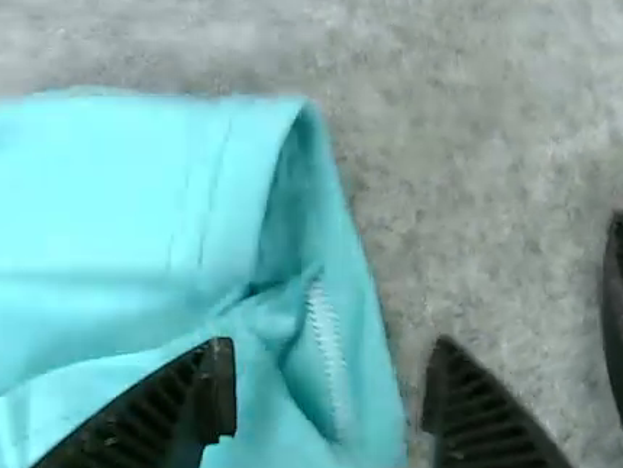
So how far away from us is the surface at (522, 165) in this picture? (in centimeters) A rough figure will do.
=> ~22 centimeters
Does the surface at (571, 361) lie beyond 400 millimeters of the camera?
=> nope
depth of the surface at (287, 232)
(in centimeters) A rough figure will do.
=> ~18 centimeters
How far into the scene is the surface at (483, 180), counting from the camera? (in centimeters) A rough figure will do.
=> ~21 centimeters
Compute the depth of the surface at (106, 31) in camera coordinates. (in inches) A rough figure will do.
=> ~7 inches
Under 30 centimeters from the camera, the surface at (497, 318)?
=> yep
